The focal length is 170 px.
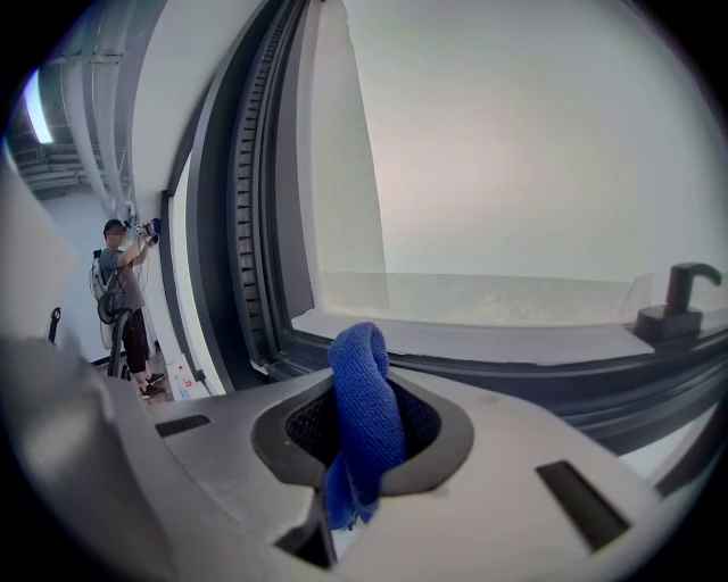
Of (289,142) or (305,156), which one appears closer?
(289,142)

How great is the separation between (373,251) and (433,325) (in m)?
0.09

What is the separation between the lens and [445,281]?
137mm

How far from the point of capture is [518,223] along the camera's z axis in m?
0.10

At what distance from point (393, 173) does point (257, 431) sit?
0.19m

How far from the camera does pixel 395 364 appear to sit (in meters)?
0.10

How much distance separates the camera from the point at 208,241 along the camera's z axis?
12.8 centimetres

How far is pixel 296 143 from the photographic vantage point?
157 millimetres

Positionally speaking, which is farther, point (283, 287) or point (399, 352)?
point (283, 287)

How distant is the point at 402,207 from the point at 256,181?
141 millimetres

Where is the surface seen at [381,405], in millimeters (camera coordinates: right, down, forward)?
(6, 49, 61)

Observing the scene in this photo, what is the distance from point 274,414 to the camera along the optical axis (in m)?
0.05

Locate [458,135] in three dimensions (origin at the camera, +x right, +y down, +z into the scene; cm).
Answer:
(7.8, -12.7, 10.6)

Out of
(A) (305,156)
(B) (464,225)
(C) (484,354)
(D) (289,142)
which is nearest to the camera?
(C) (484,354)

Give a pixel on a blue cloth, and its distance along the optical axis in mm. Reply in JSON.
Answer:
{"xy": [362, 370], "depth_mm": 67}

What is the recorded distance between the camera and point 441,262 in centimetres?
13.6

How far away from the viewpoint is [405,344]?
0.12m

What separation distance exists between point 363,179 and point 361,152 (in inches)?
1.17
